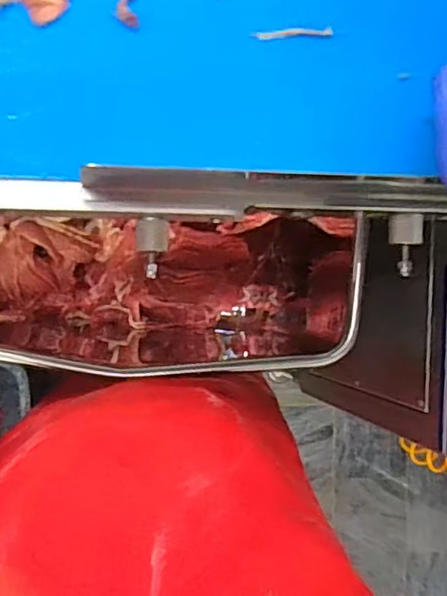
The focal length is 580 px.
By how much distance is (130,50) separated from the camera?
0.490 m

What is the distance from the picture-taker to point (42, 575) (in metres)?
0.204

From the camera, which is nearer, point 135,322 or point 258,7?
point 258,7

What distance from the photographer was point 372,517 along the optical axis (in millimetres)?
1447

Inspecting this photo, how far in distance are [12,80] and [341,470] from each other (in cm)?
120.6

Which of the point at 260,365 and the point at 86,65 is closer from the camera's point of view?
the point at 86,65

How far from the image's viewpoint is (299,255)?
1335 millimetres

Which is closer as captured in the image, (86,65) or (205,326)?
(86,65)

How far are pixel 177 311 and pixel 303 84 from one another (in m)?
0.593

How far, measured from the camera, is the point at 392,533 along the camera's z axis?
1.413 meters

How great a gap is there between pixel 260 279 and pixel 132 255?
10.90 inches

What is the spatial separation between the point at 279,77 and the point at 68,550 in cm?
43.4

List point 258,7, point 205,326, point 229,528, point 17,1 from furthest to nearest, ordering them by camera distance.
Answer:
point 205,326
point 258,7
point 17,1
point 229,528

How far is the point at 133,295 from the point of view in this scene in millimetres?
1036

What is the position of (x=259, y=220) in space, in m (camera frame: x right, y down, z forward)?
(0.060, -0.135, 1.042)

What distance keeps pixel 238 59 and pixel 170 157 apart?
101 mm

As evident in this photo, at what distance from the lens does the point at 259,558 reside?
259 millimetres

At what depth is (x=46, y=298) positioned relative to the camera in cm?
105.6

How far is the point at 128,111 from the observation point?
1.642ft

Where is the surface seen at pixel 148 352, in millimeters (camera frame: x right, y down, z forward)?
(-144, 104, 1076)

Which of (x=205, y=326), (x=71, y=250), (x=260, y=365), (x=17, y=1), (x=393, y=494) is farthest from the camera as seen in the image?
(x=393, y=494)

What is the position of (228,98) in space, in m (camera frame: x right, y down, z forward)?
(0.002, -0.174, 0.517)

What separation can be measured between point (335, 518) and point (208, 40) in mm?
1256
